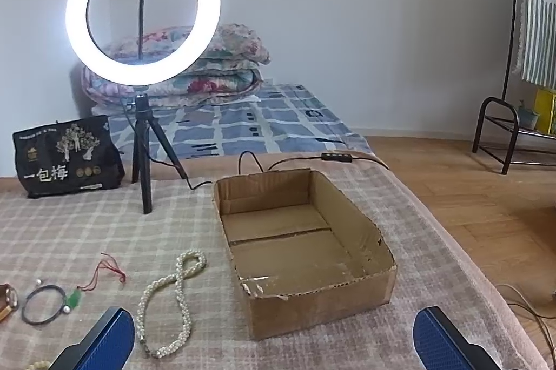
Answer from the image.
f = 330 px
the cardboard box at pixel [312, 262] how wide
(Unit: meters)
0.187
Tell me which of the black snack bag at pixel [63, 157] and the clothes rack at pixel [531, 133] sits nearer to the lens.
black snack bag
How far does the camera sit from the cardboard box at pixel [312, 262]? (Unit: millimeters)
428
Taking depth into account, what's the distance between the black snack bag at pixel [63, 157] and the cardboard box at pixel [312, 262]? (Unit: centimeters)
52.5
